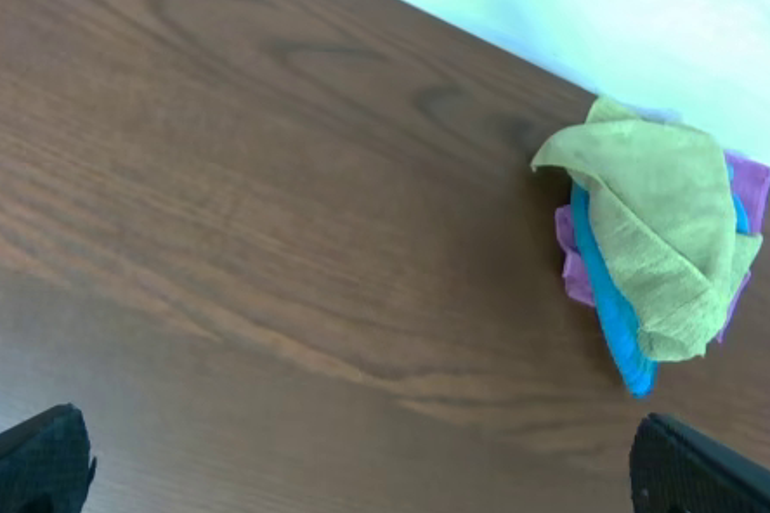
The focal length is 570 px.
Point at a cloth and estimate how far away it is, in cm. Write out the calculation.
Pixel: (646, 165)
Edges: (594, 104), (724, 323)
Apparent size = √((724 − 594)² + (323 − 104)²) = 255 px
True size ≈ 23.4 cm
Distance from the camera = focal length × true size ÷ apparent size = 570 × 23.4 ÷ 255 = 52.3 cm
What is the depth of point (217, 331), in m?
0.413
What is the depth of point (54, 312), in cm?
38.7
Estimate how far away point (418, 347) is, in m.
0.451
